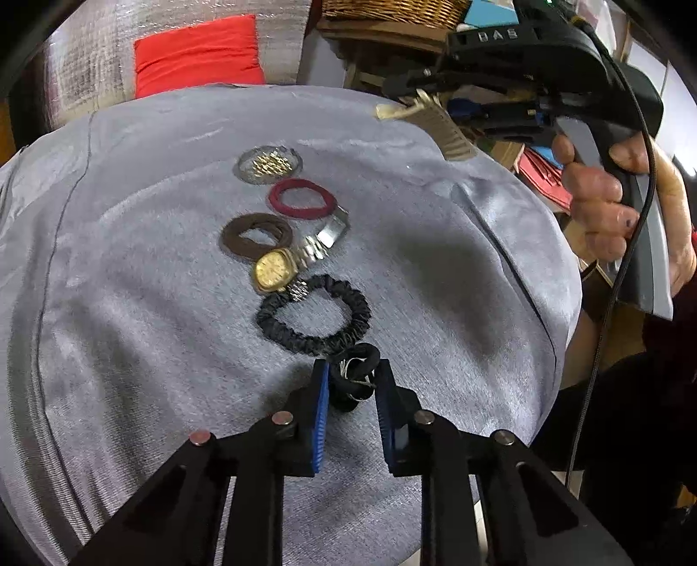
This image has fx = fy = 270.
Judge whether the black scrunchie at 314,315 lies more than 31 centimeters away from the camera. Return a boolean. false
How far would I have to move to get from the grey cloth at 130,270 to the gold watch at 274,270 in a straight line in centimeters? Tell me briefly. I get 11.4 centimeters.
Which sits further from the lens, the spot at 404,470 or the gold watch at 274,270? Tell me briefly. The gold watch at 274,270.
